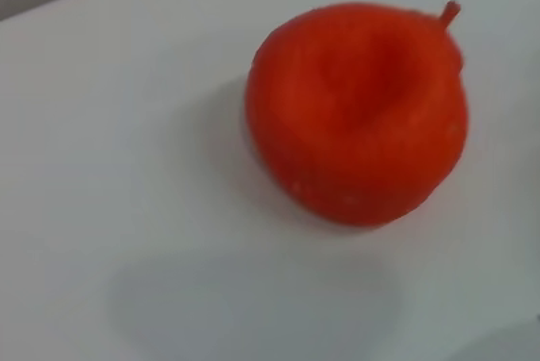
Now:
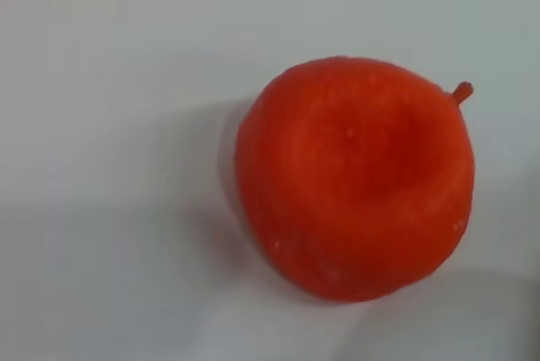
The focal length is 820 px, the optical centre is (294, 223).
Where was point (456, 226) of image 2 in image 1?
[450, 131]
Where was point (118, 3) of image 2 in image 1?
[130, 21]
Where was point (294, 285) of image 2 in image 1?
[328, 223]
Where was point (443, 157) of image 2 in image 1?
[420, 72]
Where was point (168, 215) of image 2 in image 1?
[205, 188]
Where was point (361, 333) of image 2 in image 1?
[397, 250]
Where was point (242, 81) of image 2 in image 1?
[250, 59]
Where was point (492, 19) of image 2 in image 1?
out of view
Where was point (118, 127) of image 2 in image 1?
[149, 125]
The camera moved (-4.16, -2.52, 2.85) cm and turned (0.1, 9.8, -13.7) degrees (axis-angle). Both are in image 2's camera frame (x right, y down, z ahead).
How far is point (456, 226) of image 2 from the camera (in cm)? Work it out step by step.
In image 1: (450, 131)
Lens distortion: small
Corrected for the turn = (450, 131) rotated by (-0.1, -9.8, 13.7) degrees = (326, 156)
Shift in x = 326 - 456 = -130 px
Pixels from centre = 326 - 294 = 32 px
Depth = (focal length · move right - pixels from centre · move ahead) / shift = (820 · (-4.16) - 32 · 2.85) / (-130) = (-3411.2 - 91.2) / (-130) = -3502.4 / (-130) = 26.9 cm
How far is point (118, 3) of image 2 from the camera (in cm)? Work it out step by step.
In image 1: (130, 21)
Lens distortion: small
Corrected for the turn = (130, 21) rotated by (-0.1, -9.8, 13.7) degrees = (35, -38)
Shift in x = 35 - 118 = -83 px
Pixels from centre = 35 - 294 = -259 px
Depth = (focal length · move right - pixels from centre · move ahead) / shift = (820 · (-4.16) - (-259) · 2.85) / (-83) = (-3411.2 - (-738.15)) / (-83) = -2673.05 / (-83) = 32.2 cm
